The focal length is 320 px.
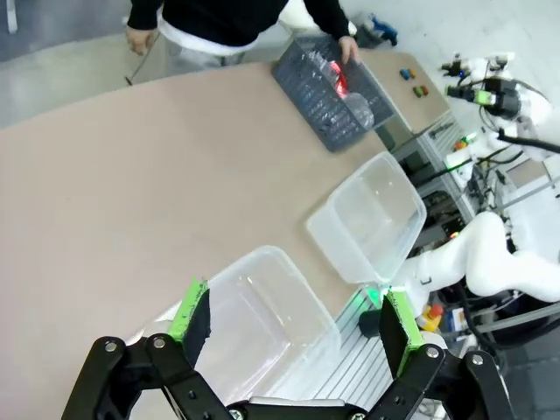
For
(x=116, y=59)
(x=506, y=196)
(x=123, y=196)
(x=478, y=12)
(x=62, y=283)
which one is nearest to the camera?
(x=62, y=283)

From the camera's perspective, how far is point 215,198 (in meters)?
0.56

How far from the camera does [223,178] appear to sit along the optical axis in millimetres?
584

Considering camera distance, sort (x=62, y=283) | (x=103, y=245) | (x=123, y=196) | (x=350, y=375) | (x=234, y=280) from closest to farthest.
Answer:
(x=62, y=283) < (x=103, y=245) < (x=123, y=196) < (x=234, y=280) < (x=350, y=375)

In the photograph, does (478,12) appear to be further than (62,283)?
Yes

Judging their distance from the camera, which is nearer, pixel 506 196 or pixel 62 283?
pixel 62 283

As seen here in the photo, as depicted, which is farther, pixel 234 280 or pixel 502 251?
pixel 502 251

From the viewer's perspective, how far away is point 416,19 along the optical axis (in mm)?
2316

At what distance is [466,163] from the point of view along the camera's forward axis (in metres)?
1.70

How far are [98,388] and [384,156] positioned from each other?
2.588 feet

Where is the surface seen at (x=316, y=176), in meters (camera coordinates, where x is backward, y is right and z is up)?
(-0.734, 0.085, 0.090)

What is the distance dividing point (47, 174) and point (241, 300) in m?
0.38

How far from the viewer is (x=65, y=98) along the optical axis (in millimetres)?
1243

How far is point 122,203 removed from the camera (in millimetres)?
459

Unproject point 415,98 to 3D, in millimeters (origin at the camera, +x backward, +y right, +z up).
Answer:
(-1666, 794, 683)

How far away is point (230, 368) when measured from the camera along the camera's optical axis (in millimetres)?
453

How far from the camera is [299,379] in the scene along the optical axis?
47.2 cm

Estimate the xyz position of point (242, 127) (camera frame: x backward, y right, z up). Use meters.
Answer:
(-0.662, -0.080, 0.188)

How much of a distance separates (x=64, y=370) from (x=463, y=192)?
2.00 metres

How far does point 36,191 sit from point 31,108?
1194mm

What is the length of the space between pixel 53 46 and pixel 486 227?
6.744 feet

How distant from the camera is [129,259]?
0.43 m

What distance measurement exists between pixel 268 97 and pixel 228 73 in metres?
0.11
